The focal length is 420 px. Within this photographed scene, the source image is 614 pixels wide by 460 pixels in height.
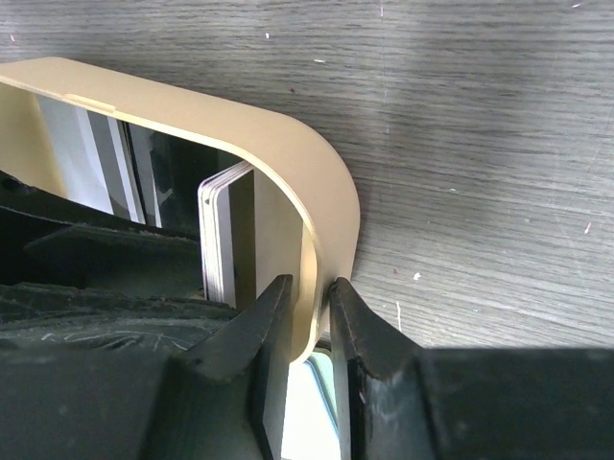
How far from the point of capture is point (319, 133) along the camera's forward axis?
157mm

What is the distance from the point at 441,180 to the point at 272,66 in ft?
0.242

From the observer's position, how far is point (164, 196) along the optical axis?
19.8cm

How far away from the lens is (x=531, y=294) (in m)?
0.148

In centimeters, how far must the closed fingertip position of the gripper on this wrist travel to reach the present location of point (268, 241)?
2.1

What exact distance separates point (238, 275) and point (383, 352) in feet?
0.231

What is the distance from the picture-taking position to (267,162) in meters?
0.125

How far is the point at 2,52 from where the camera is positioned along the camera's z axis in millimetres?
222

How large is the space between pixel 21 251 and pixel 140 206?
0.231 ft

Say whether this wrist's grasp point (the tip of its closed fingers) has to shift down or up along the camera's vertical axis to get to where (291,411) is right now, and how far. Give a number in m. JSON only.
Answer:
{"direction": "down", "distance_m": 0.090}

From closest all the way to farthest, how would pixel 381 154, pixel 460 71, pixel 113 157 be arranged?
pixel 460 71 < pixel 381 154 < pixel 113 157

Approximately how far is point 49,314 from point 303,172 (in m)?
0.082

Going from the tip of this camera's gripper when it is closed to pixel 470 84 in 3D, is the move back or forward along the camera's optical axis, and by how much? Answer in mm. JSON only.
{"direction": "back", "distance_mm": 24}

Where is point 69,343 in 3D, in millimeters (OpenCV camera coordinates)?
(-66, 32, 117)

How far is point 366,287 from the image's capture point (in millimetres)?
182

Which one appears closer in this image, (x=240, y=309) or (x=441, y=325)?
(x=240, y=309)

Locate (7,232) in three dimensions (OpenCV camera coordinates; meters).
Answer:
(-0.095, 0.001, 0.132)

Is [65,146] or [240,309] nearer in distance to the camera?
[240,309]

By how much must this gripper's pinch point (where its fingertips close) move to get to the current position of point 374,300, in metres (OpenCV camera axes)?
(0.029, 0.012, 0.035)

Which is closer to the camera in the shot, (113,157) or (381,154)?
(381,154)

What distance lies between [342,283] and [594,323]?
0.301ft

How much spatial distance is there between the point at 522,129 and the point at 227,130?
0.091m

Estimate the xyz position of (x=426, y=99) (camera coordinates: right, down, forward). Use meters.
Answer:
(0.039, -0.042, 0.133)

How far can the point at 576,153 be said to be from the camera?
12.0cm

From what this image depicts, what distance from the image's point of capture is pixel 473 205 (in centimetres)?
14.2

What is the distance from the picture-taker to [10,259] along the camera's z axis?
0.137 meters

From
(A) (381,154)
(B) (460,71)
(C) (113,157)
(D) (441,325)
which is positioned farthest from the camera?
(C) (113,157)
